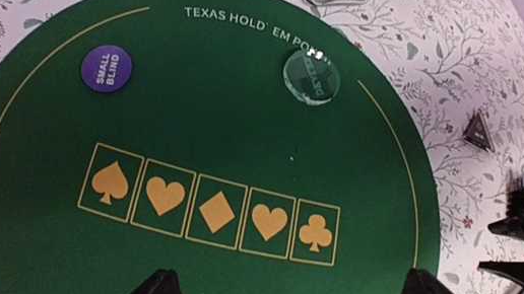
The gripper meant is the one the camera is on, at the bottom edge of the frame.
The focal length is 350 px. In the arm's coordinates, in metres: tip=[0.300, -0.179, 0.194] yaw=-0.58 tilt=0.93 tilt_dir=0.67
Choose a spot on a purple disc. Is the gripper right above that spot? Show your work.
Purple disc: pixel (107, 67)
Going straight down, the gripper lands at: (201, 266)
Error right in the image ~ -0.101 m
Error up in the image ~ 0.158 m
Image right, in the arm's axes = (cos(yaw), sin(yaw)) = (cos(-0.58), sin(-0.58)) = (0.836, -0.548)
Image up, in the arm's axes = (-sin(yaw), cos(yaw)) = (0.548, 0.836)
Move = error right * image right + error up * image up = -0.101 * (0.836, -0.548) + 0.158 * (0.548, 0.836) = (0.002, 0.187) m
Target = tip + move = (0.300, -0.179) + (0.002, 0.187) = (0.302, 0.008) m
Distance to move = sqrt(0.002**2 + 0.187**2) = 0.187 m
Lined up (within 0.02 m)? 0.187 >= 0.02, so no
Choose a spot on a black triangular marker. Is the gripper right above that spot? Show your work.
Black triangular marker: pixel (477, 134)
Going straight down, the gripper lands at: (201, 266)
Error right in the image ~ 0.348 m
Error up in the image ~ 0.157 m
Image right, in the arm's axes = (cos(yaw), sin(yaw)) = (cos(-0.58), sin(-0.58)) = (0.836, -0.548)
Image up, in the arm's axes = (-sin(yaw), cos(yaw)) = (0.548, 0.836)
Move = error right * image right + error up * image up = 0.348 * (0.836, -0.548) + 0.157 * (0.548, 0.836) = (0.377, -0.059) m
Target = tip + move = (0.300, -0.179) + (0.377, -0.059) = (0.677, -0.238) m
Distance to move = sqrt(0.377**2 + (-0.059)**2) = 0.382 m
Lined up (within 0.02 m)? 0.382 >= 0.02, so no
